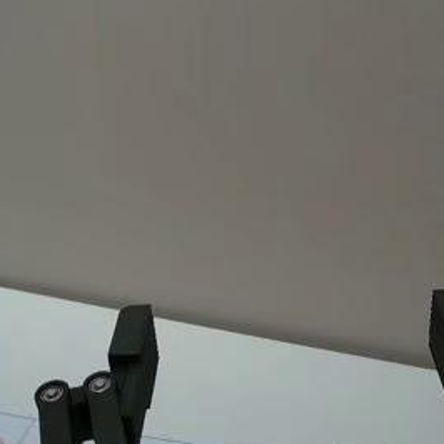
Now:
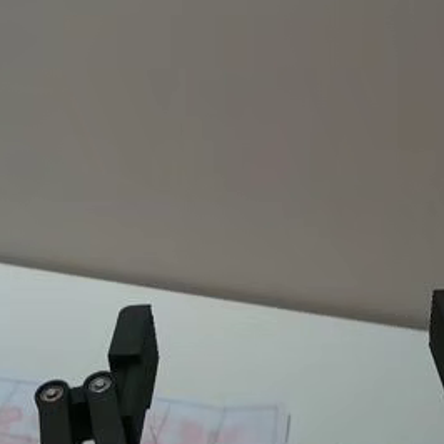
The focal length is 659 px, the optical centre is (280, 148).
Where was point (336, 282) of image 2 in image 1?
[360, 322]
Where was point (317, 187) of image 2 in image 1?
[345, 226]
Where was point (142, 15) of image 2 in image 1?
[171, 46]
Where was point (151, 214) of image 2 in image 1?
[172, 246]
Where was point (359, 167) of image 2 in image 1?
[390, 207]
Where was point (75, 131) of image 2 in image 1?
[98, 160]
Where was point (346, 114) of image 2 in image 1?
[378, 153]
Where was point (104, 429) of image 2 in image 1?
on the gripper
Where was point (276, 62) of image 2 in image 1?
[307, 98]
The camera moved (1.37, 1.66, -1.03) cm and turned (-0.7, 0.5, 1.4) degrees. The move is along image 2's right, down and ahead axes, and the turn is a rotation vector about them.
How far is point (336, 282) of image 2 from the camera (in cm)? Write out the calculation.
In image 1: (360, 322)
Lens distortion: small
Without the rotation = (360, 322) rotated by (0.7, -0.5, -1.4) degrees = (358, 311)
Disparity in y = 311 - 282 = 29 px
Pixels from centre = 311 - 148 = 163 px
Depth = (focal length * move down - pixels from centre * move ahead) / disparity = (659 * 1.66 - 163 * (-1.03)) / 29 = (1093.94 - (-167.89)) / 29 = 1261.83 / 29 = 43.5 cm
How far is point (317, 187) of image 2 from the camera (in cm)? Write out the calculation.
In image 1: (345, 226)
Lens distortion: small
Without the rotation = (345, 226) rotated by (0.7, -0.5, -1.4) degrees = (341, 216)
Disparity in y = 216 - 187 = 29 px
Pixels from centre = 216 - 148 = 68 px
Depth = (focal length * move down - pixels from centre * move ahead) / disparity = (659 * 1.66 - 68 * (-1.03)) / 29 = (1093.94 - (-70.04)) / 29 = 1163.98 / 29 = 40.1 cm
